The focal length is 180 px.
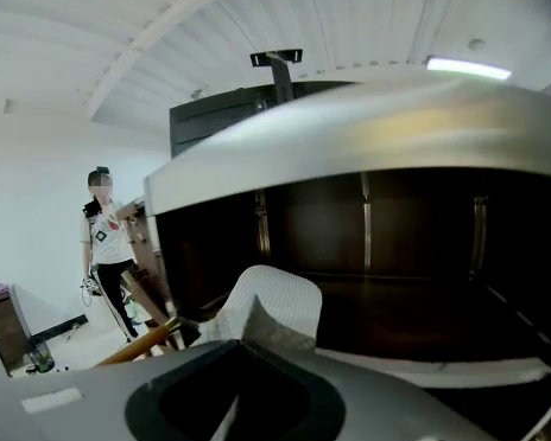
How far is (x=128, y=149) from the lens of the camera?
6.906 feet

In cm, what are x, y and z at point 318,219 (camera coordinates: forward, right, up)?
(61.4, 14.6, 0.4)

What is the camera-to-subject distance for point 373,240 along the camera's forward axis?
21.30 inches

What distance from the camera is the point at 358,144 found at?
0.148m

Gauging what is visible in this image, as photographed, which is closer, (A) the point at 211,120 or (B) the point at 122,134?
(A) the point at 211,120

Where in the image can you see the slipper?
(267, 301)

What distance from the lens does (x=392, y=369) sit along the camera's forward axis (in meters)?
0.170

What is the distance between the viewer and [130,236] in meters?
0.402

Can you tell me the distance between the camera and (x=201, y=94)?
71.36 inches

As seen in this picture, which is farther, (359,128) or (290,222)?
(290,222)

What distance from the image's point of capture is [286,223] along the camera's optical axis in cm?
66.5

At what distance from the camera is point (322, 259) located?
0.618 metres

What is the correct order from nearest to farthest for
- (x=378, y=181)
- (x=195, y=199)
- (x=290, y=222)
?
(x=195, y=199), (x=378, y=181), (x=290, y=222)

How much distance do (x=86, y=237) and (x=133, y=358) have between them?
125.0 centimetres

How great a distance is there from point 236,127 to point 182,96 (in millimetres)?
2884

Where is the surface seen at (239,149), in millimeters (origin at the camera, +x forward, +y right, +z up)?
(193, -38, 79)

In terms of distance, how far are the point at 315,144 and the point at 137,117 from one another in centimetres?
329.9

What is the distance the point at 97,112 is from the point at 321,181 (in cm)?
308.9
